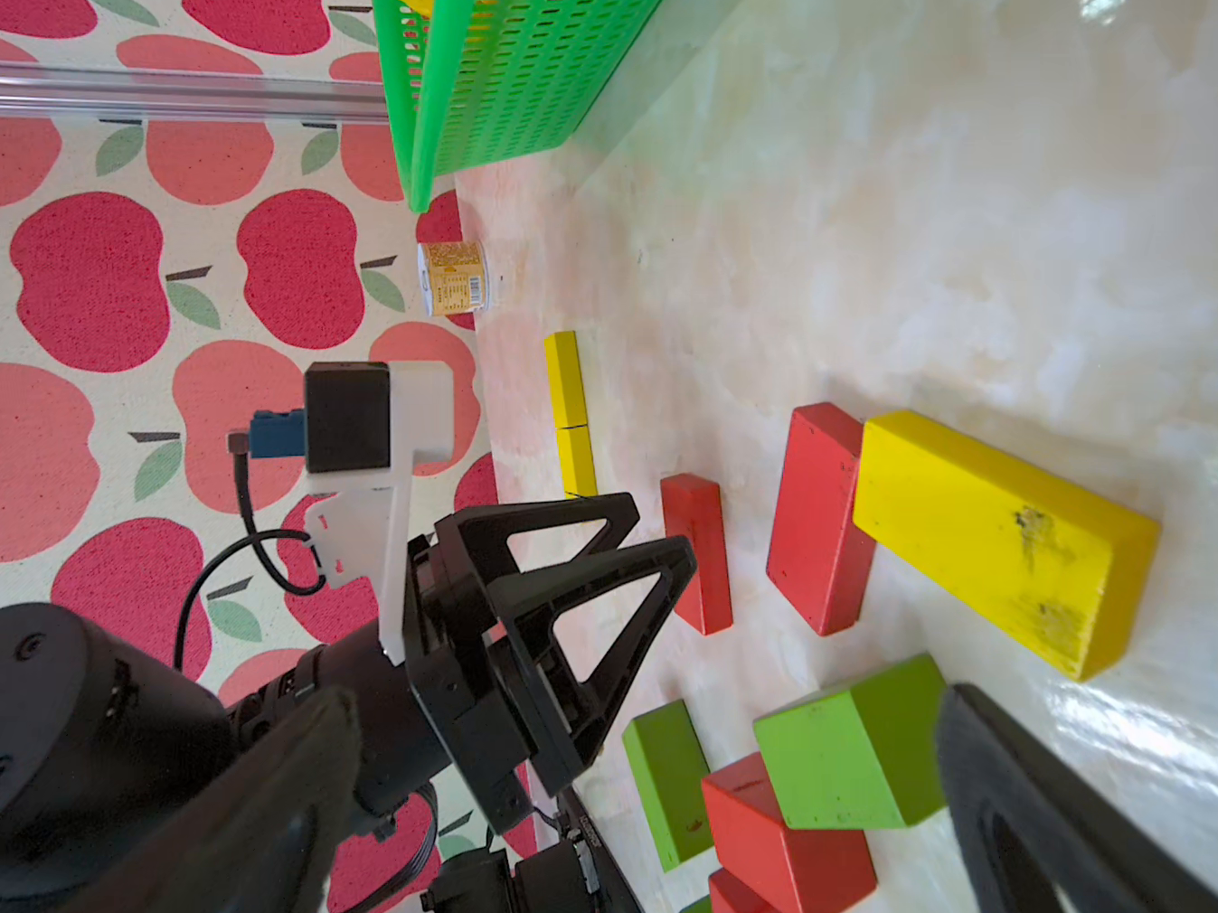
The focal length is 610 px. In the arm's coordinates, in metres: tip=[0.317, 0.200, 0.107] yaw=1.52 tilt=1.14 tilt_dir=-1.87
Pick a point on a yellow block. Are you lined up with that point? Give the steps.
Yellow block: pixel (1002, 540)
Spot straight below the gripper: (1002, 589)
Gap right in the picture ≈ -0.002 m
Gap up in the picture ≈ 0.010 m
Picture right, in the arm's axes = (cos(yaw), sin(yaw)) = (cos(1.52), sin(1.52)) = (0.051, 0.999)
Picture up, in the arm's axes = (-sin(yaw), cos(yaw)) = (-0.999, 0.051)
Move = gap right * picture right + gap up * picture up = -0.002 * (0.051, 0.999) + 0.010 * (-0.999, 0.051) = (-0.010, -0.001) m
Goal = tip + move = (0.317, 0.200) + (-0.010, -0.001) = (0.307, 0.199) m
Distance to move = sqrt((-0.010)^2 + (-0.001)^2) = 0.010 m
Lined up (within 0.02 m)? 0.010 < 0.02, so yes
